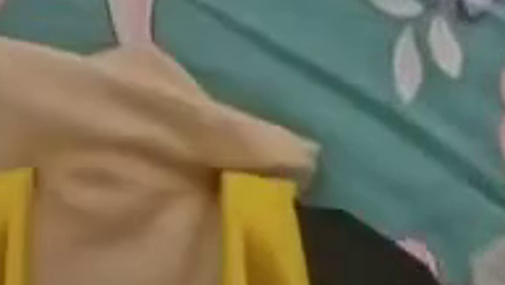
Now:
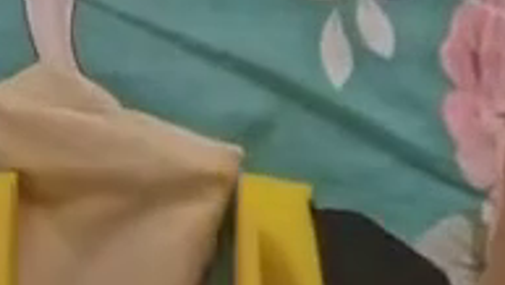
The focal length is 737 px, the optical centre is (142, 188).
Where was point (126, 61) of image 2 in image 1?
[204, 52]
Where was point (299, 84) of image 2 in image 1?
[369, 94]
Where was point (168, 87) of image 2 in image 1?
[246, 83]
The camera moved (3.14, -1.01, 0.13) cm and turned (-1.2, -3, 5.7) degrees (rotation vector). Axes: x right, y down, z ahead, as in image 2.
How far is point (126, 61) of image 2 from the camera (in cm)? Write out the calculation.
Same point in image 1: (204, 52)
Lens distortion: small
Corrected for the turn = (204, 52) rotated by (1.2, 3, -5.7) degrees = (229, 28)
Shift in x = 229 - 126 = 103 px
Pixels from centre = 229 - 142 = 87 px
Depth = (focal length * move right - pixels from centre * move ahead) / shift = (737 * 3.14 - 87 * 0.13) / 103 = (2314.18 - 11.31) / 103 = 2302.87 / 103 = 22.4 cm
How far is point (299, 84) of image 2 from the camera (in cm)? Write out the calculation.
Same point in image 1: (369, 94)
Lens distortion: too large to triangulate
Depth: about 20.8 cm
